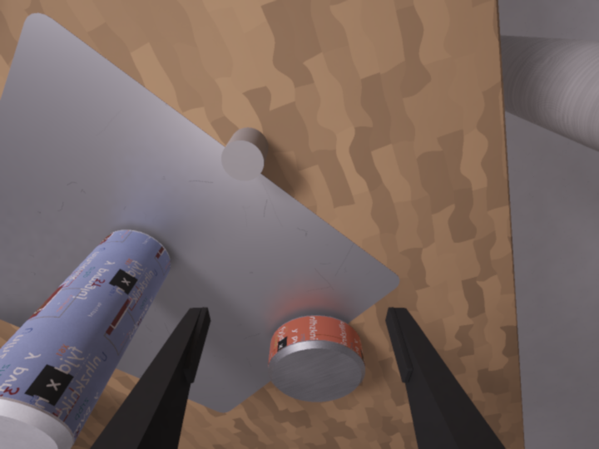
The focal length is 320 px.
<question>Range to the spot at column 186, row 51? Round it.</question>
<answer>18 cm or so.</answer>
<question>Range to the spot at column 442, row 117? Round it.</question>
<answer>20 cm or so.</answer>
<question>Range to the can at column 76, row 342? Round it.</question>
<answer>16 cm or so.</answer>
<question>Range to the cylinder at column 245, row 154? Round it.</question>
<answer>18 cm or so.</answer>
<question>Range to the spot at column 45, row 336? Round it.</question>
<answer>16 cm or so.</answer>
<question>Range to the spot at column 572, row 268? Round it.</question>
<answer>111 cm or so.</answer>
